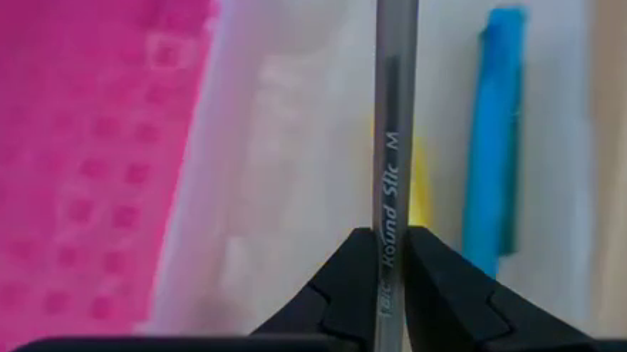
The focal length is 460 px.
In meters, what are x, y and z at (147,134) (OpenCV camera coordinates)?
(-0.065, -0.016, 0.188)

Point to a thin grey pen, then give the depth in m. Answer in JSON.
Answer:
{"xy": [394, 96], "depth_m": 0.089}

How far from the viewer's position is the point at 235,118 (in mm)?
187

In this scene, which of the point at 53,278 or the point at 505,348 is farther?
the point at 53,278

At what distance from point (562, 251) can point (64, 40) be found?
22.0cm

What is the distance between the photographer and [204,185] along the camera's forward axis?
7.12 inches

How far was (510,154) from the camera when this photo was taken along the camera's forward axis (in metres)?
0.175

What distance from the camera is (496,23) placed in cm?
18.6

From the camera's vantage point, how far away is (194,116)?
0.189 m

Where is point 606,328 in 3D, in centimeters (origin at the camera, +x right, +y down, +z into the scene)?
(11.4, 6.0, 17.1)

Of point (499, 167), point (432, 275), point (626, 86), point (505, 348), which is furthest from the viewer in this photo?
point (626, 86)

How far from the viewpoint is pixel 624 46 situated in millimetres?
199

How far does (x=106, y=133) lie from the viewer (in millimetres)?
188

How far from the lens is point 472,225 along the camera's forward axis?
0.557ft

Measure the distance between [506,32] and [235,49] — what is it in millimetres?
113

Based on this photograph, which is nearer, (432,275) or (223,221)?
(432,275)

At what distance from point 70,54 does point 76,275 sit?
0.089m

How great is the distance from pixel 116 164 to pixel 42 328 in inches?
2.49
